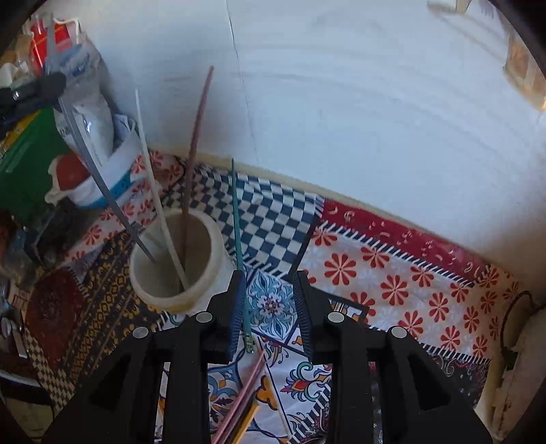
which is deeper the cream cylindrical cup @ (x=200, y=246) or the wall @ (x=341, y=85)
cream cylindrical cup

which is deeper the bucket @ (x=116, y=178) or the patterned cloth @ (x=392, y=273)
bucket

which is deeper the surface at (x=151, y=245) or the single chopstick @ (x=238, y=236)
single chopstick @ (x=238, y=236)

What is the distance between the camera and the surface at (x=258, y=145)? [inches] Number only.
9.2

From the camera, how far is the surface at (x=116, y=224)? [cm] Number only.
28.5

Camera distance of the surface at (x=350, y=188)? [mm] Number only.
215

